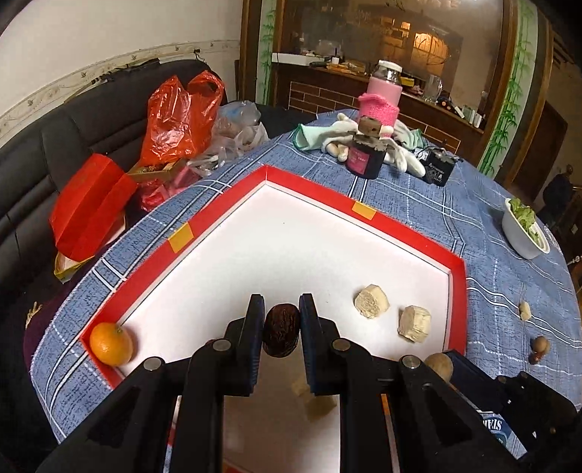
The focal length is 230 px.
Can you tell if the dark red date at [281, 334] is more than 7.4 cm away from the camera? Yes.
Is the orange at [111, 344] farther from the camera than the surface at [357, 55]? No.
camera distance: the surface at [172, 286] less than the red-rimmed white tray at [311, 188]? Yes.
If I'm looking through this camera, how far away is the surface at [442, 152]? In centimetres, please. 36.7 cm, roughly.
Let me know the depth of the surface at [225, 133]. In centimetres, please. The surface at [225, 133] sits about 84.9 cm away.
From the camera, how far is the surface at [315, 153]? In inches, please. Approximately 14.4 in.
